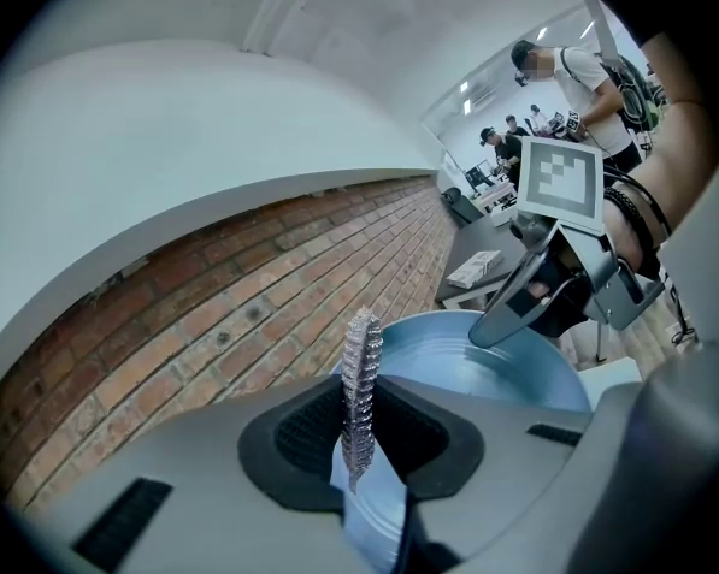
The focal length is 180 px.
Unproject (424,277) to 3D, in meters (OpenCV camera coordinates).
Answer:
(0.344, -0.051, 0.936)

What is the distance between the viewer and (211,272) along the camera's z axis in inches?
13.57

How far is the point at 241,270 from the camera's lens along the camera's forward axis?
393mm

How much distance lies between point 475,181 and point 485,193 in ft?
7.530

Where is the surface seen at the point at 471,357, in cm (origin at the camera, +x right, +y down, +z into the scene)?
(11.5, 7.3, 16.3)

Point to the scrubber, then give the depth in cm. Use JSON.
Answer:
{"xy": [359, 386], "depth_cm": 8.8}

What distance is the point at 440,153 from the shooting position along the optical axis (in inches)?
83.88

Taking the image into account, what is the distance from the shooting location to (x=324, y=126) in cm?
56.6

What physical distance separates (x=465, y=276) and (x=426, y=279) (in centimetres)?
20.4

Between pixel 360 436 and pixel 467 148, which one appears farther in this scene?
pixel 467 148

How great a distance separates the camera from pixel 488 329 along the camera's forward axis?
0.473 feet

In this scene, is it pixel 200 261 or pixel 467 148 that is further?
pixel 467 148

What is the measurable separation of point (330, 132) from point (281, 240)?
49.1cm

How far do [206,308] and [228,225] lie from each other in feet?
0.738

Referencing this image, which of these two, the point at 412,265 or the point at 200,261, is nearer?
the point at 200,261

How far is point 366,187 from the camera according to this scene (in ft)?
3.044

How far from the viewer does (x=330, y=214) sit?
660 millimetres

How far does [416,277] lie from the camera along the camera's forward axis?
0.884 metres
